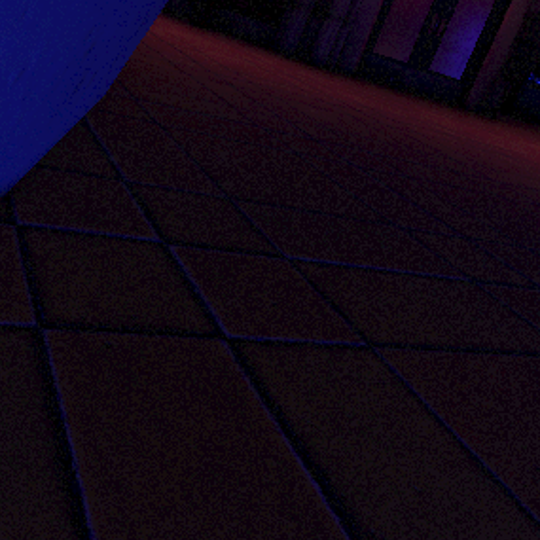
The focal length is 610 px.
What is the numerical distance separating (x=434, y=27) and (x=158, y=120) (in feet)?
31.3

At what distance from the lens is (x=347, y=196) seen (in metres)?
3.05

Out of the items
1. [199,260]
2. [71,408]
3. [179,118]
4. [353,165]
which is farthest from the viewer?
[353,165]

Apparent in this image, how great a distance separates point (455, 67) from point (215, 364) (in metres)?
12.0

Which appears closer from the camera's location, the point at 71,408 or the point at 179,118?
the point at 71,408

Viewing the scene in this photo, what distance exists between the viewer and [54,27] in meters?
0.99

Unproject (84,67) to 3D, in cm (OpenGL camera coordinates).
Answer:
(-43, 47, -131)

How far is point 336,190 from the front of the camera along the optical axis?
3.07 m

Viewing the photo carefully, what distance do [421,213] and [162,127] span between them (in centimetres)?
139

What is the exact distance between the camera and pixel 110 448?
1.05 m

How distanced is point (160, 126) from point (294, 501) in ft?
7.30

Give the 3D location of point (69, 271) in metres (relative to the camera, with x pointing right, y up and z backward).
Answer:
(-0.49, 0.00, -1.45)

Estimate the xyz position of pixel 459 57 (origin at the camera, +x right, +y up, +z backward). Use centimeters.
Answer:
(364, 415, -1192)

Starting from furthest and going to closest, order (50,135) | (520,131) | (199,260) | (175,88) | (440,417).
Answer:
(520,131)
(175,88)
(199,260)
(440,417)
(50,135)

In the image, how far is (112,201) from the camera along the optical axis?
191 centimetres

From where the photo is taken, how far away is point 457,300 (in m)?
2.31

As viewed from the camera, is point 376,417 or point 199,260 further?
point 199,260

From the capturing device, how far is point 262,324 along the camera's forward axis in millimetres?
1605

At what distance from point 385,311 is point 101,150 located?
1.20 metres

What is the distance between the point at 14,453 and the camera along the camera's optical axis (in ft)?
3.12

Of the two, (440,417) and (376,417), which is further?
(440,417)

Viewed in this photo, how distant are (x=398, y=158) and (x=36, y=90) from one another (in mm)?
3723

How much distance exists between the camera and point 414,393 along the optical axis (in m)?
1.61
